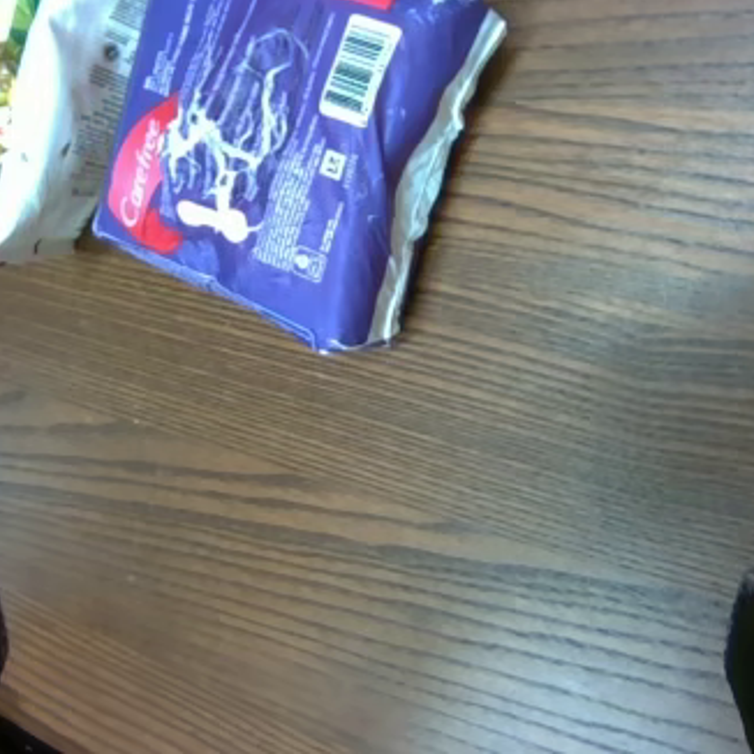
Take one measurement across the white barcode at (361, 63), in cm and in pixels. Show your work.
Actual size ~ 3.2 cm
Edges: (342, 119), (376, 21)
Size in pixels = sqrt((376 - 342)**2 + (119 - 21)**2) = 104 px
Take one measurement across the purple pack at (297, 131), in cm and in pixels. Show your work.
Actual size ~ 12.3 cm
Edges: (132, 73), (441, 183)
Size in pixels = sqrt((441 - 132)**2 + (183 - 73)**2) = 328 px
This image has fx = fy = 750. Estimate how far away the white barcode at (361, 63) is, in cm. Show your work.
Distance = focal length * actual size / size in pixels = 750 * 3.2 / 104 = 23.1 cm
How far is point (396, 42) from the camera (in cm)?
23.5
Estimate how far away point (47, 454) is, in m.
0.409
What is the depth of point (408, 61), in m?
0.236
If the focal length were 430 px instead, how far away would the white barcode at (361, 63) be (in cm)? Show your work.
Distance = focal length * actual size / size in pixels = 430 * 3.2 / 104 = 13.2 cm
